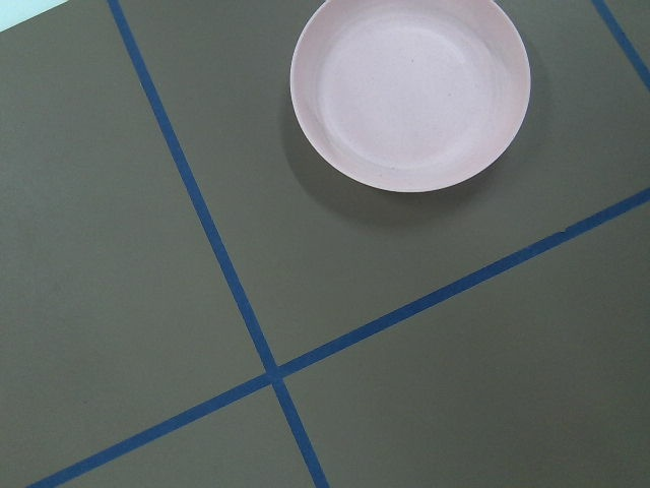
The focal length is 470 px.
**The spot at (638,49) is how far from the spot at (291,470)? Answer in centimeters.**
47.3 cm

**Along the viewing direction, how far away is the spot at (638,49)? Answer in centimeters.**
42.1 cm

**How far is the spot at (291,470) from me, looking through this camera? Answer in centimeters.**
37.9 cm

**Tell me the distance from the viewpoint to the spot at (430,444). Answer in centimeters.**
37.7 cm

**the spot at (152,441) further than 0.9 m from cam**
no

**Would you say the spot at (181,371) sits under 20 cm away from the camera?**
no

